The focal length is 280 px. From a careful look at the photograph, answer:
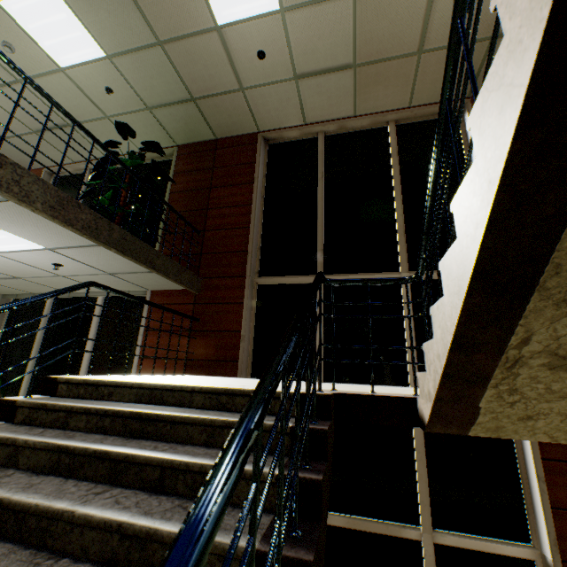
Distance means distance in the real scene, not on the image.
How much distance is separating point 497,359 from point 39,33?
7182mm

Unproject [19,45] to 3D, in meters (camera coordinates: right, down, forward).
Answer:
(-4.34, -3.90, 4.65)

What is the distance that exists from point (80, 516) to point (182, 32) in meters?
5.83

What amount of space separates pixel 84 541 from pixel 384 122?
680cm

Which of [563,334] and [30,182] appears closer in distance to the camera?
[563,334]

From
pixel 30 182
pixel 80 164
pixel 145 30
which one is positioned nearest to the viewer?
pixel 30 182

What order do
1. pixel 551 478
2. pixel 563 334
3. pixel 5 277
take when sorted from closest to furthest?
pixel 563 334 < pixel 551 478 < pixel 5 277

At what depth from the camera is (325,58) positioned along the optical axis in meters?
4.62

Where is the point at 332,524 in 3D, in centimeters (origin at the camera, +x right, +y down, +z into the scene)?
(68, 331, 390)

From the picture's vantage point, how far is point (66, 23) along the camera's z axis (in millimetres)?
4312

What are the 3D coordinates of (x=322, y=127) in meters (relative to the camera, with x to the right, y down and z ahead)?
(0.79, -3.19, 5.78)

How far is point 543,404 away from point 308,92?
18.5 feet

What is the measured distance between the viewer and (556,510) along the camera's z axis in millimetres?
3297

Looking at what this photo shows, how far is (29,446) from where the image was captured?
5.91 feet

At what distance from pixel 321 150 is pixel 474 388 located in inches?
211

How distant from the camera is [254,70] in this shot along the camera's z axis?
16.0ft

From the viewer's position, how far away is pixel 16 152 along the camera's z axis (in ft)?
23.2

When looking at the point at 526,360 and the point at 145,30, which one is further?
the point at 145,30

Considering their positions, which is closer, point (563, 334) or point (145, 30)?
point (563, 334)

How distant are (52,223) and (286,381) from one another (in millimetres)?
3302

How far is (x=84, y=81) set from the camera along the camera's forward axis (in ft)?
17.1

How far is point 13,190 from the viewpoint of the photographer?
7.91 feet

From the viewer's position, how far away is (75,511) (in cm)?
132
